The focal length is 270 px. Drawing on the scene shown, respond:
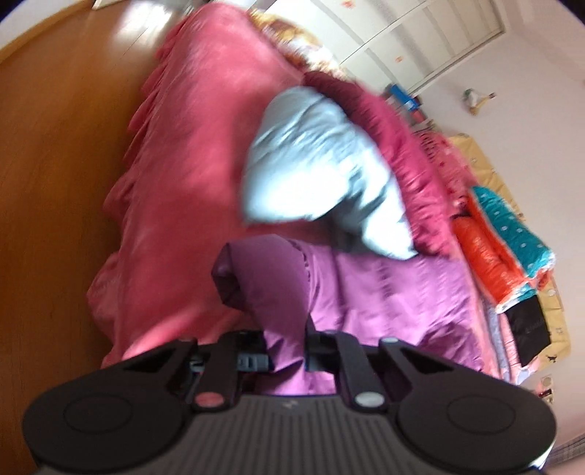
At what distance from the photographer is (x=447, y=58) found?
5.529 ft

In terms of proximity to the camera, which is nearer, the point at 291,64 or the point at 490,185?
the point at 291,64

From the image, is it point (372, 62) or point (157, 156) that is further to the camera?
point (372, 62)

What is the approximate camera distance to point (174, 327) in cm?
16.8

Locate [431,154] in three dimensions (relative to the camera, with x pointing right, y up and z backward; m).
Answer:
(0.887, 0.648, -1.444)

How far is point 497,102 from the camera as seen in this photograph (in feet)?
4.834

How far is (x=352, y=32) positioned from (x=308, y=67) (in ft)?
5.332

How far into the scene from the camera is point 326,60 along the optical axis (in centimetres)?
55.1

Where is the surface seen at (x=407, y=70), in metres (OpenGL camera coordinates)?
(1.050, 1.679, -1.837)

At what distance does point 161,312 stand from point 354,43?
7.532 ft

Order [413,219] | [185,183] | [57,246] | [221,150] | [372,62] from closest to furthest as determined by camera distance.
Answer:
[185,183]
[221,150]
[413,219]
[57,246]
[372,62]

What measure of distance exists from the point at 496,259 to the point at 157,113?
1.470 m

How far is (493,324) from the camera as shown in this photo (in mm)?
1097

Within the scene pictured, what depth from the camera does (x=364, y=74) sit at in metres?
1.864

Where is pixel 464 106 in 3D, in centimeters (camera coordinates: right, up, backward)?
(149.9, 130.2, -169.8)

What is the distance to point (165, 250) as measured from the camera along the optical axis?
0.189 metres

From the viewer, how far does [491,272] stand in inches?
42.60

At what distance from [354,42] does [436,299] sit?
2195 mm

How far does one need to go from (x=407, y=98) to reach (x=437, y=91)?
404mm

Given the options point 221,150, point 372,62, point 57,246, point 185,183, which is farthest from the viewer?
point 372,62

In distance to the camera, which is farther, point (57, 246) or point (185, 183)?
point (57, 246)

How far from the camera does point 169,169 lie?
0.716 ft

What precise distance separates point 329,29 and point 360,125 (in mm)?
1954
